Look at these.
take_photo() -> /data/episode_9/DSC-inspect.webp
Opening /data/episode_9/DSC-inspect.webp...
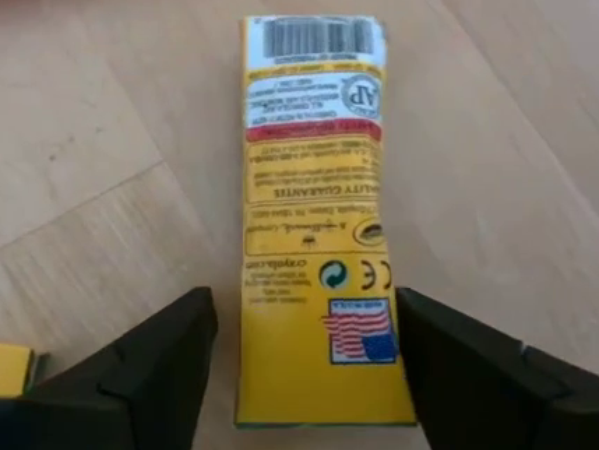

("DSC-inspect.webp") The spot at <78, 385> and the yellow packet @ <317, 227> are 2 in apart.
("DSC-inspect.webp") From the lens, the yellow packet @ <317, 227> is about 4 in away.
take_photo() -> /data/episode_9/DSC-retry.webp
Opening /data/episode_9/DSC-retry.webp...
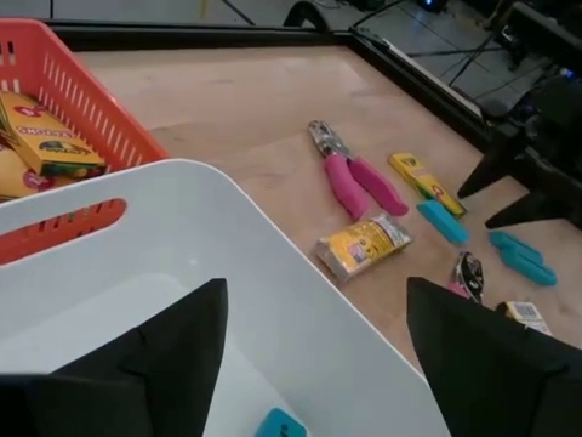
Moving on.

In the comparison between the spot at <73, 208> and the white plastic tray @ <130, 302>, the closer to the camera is the spot at <73, 208>.
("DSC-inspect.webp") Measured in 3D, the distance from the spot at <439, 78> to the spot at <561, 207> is 2 in.
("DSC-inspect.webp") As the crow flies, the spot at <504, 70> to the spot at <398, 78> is 1 in.
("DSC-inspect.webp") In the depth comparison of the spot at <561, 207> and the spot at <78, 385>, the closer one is the spot at <78, 385>.
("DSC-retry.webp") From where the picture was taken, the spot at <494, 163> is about 17 in away.
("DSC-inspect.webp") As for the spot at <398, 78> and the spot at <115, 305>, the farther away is the spot at <398, 78>.
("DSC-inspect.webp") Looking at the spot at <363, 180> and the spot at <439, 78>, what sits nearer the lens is the spot at <363, 180>.
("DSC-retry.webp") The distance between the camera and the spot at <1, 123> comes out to 9 in.
